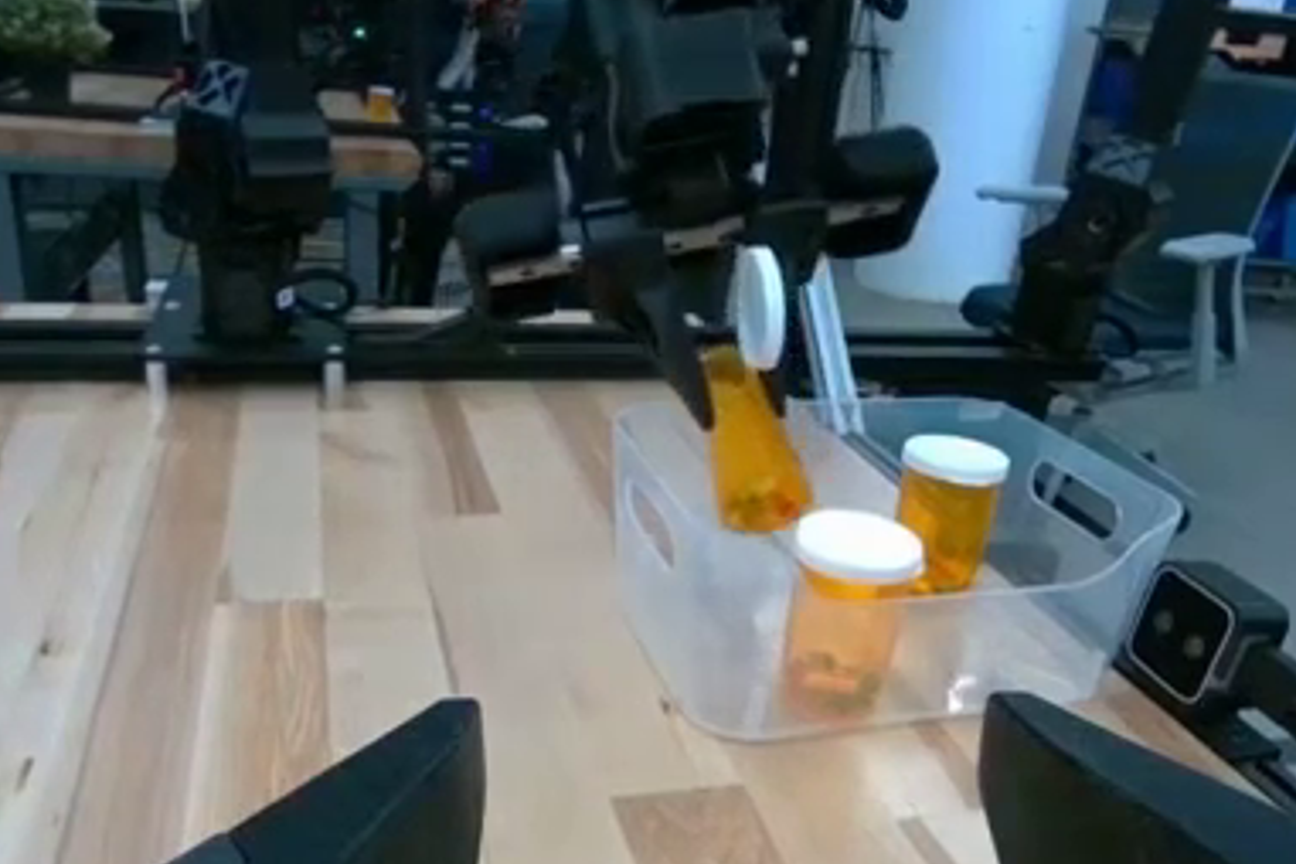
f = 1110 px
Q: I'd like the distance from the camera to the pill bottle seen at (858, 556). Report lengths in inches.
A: 15.2
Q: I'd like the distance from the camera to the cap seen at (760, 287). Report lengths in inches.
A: 16.3
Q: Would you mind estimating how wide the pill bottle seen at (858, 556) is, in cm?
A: 3.7
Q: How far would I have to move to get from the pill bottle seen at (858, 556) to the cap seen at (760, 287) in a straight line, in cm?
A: 10.9
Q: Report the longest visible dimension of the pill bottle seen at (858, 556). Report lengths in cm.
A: 7.6
